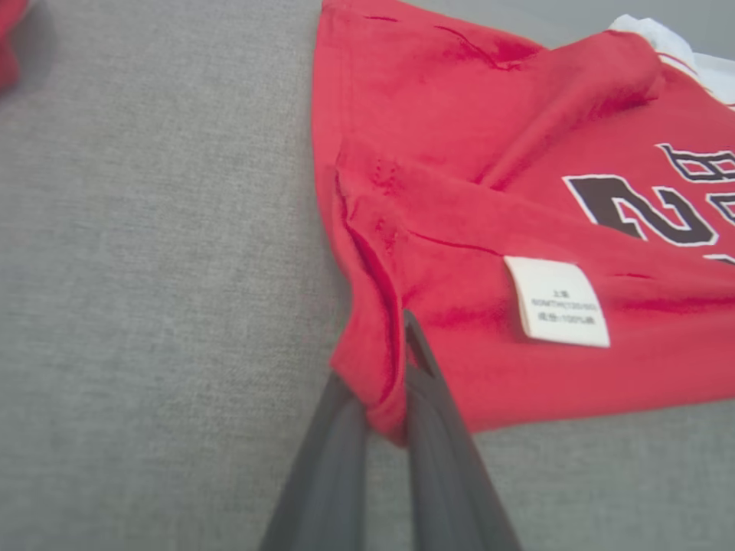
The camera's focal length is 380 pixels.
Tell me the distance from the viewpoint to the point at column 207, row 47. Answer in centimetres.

18.6 centimetres

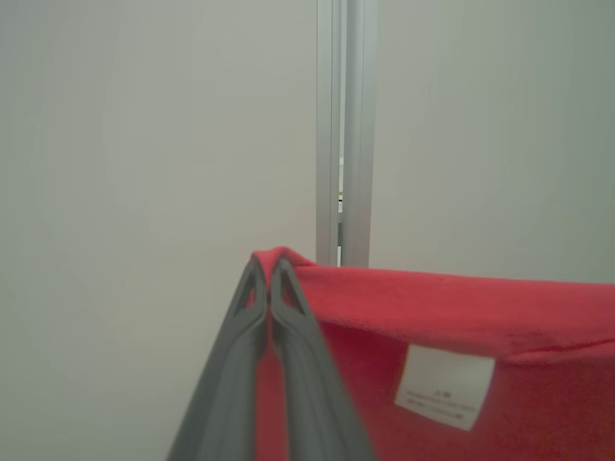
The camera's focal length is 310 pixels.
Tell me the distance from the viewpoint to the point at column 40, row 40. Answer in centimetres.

30.1 centimetres

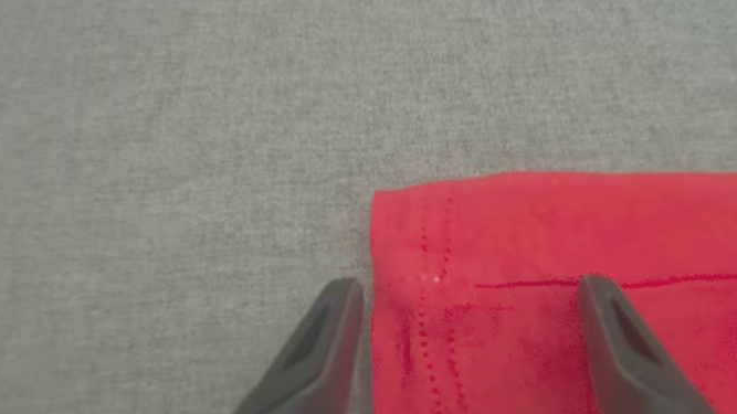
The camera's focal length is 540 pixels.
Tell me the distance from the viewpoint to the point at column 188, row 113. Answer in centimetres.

15.1 centimetres

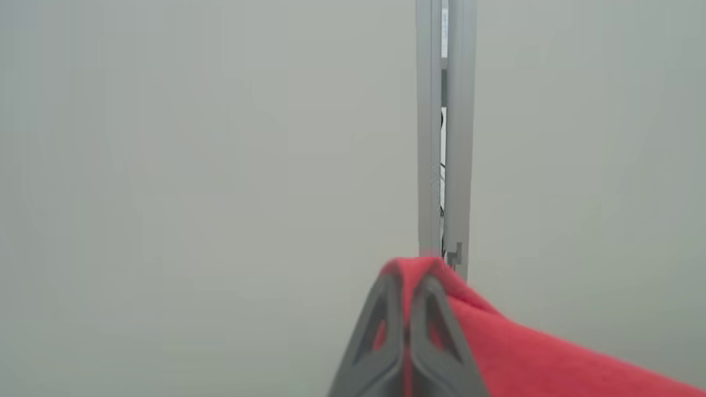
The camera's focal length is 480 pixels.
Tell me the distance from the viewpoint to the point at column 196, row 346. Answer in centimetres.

71.1 centimetres

